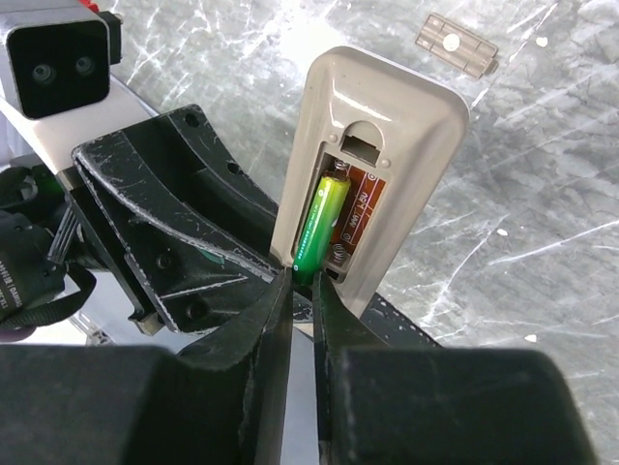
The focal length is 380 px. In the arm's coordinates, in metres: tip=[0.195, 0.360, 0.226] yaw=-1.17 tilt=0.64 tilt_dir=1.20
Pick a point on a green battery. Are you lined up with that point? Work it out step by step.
Green battery: pixel (334, 184)
Going straight down, the gripper lands at: (302, 277)
Offset right in the image ≈ 0.014 m
Offset up in the image ≈ 0.041 m
Image right, in the arm's axes = (cos(yaw), sin(yaw)) = (cos(-1.17), sin(-1.17)) = (0.390, -0.921)
Image up, in the arm's axes = (-sin(yaw), cos(yaw)) = (0.921, 0.390)
Move = offset right · image right + offset up · image up = 0.014 · (0.390, -0.921) + 0.041 · (0.921, 0.390) = (0.043, 0.003) m
Goal = tip + move = (0.195, 0.360) + (0.043, 0.003) = (0.238, 0.363) m
Distance to move = √(0.043² + 0.003²) = 0.043 m
Lined up (within 0.02 m)? 0.043 ≥ 0.02, so no
